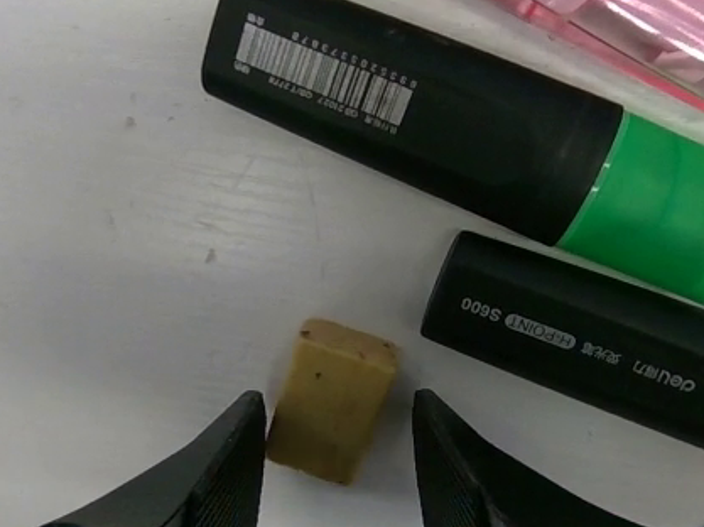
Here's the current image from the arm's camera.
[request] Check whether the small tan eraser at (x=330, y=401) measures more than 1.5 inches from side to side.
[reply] No.
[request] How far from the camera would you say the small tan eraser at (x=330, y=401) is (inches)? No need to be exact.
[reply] About 5 inches.
